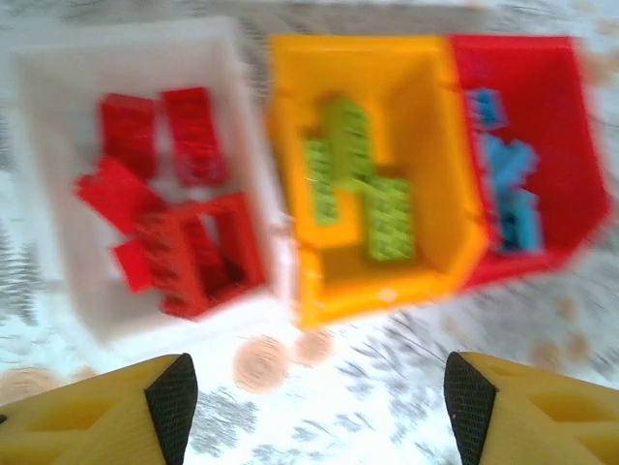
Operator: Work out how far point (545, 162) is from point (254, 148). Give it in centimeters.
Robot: 25.2 cm
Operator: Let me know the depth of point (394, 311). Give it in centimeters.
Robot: 30.6 cm
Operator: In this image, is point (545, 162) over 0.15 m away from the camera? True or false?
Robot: true
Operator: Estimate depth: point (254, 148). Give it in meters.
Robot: 0.206 m
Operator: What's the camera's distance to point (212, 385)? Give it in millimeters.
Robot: 263 mm
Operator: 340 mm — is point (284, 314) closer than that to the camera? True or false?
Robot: true
